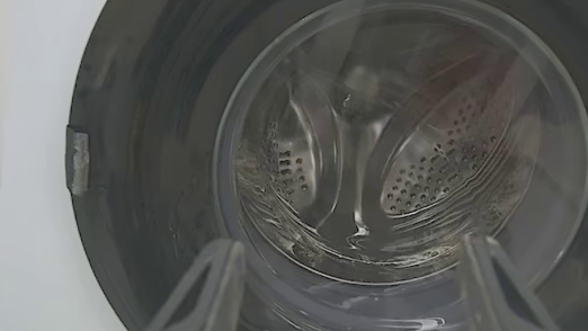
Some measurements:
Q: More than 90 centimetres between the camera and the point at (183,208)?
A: no
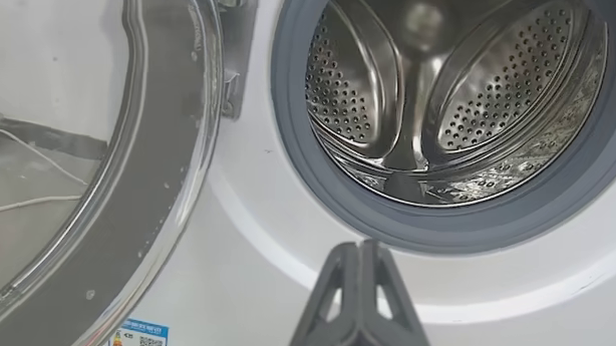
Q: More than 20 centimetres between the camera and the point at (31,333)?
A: yes
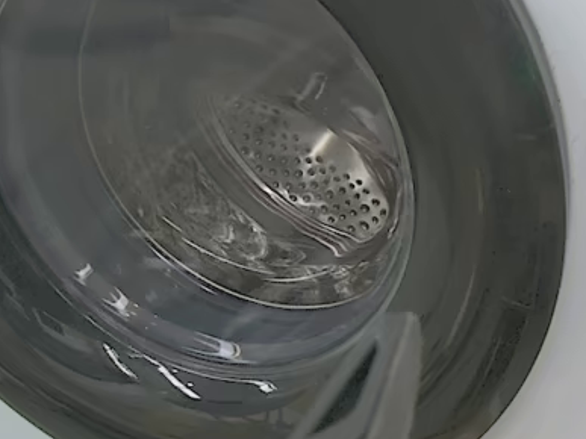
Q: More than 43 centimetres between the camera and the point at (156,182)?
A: yes
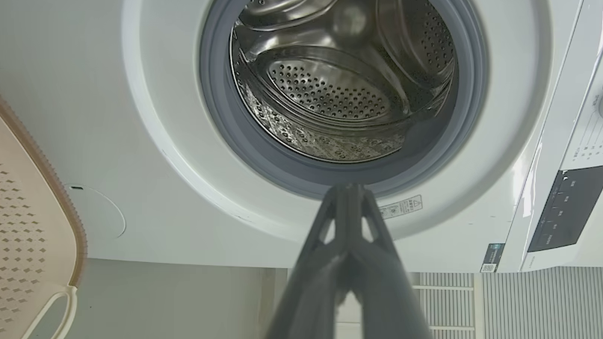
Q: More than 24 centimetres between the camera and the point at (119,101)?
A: yes
